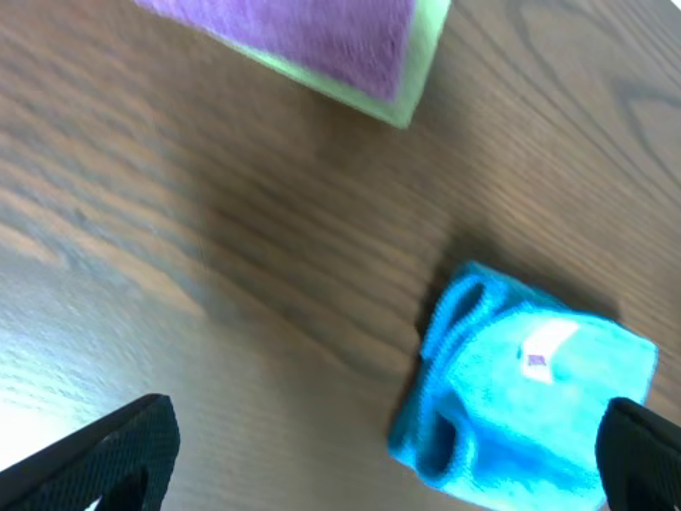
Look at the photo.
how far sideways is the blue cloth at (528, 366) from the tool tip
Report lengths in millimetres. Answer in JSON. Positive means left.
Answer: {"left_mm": -76}
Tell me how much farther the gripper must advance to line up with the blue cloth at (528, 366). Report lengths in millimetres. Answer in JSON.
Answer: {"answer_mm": 117}
